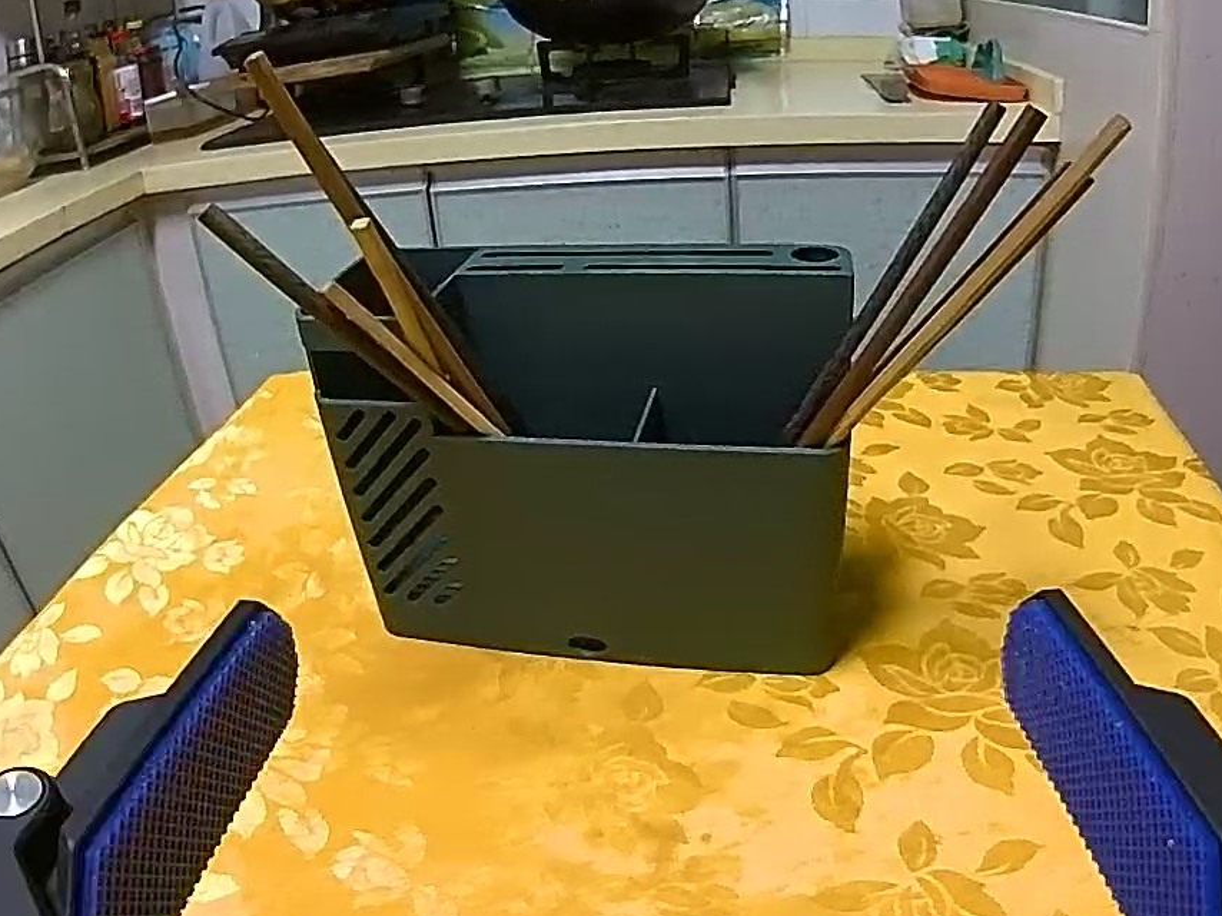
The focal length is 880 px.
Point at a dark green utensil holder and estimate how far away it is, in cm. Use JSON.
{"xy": [644, 520], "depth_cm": 33.0}
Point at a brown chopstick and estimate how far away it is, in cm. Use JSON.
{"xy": [1066, 189], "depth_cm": 22.9}
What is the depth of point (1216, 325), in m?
0.733
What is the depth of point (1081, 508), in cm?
43.8
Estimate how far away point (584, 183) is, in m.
1.024
